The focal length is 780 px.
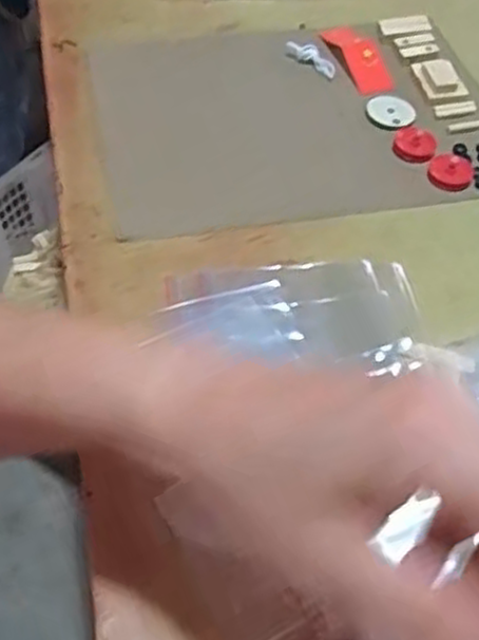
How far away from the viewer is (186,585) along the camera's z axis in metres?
0.35

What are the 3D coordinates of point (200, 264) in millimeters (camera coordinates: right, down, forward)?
(-23, -34, 471)

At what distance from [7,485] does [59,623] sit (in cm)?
20.6

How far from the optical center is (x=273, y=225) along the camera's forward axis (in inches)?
19.19

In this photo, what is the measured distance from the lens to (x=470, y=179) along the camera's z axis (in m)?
0.52

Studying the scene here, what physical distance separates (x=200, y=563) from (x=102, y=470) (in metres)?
0.06

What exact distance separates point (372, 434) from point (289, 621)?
0.16m

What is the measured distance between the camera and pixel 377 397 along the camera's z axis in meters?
0.23

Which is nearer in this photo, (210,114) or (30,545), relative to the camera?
(210,114)

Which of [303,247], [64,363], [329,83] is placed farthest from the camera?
[329,83]

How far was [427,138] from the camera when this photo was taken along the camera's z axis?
21.12 inches

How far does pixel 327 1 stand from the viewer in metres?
0.67

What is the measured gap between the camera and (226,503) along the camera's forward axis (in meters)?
0.23

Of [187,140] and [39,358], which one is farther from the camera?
[187,140]

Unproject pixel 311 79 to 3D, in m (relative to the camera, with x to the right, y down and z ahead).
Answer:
(0.056, -0.185, 0.586)

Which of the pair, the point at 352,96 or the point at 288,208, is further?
the point at 352,96

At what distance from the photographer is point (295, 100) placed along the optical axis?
56.3 centimetres

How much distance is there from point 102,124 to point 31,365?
30.6 cm

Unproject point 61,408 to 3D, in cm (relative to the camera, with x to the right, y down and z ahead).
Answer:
(-5.9, 2.9, 26.6)

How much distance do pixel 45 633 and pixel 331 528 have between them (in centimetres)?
95.9

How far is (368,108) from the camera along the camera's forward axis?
0.56 m

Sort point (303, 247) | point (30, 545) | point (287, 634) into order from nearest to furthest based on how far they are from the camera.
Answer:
point (287, 634) < point (303, 247) < point (30, 545)

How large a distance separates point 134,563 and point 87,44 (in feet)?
1.35
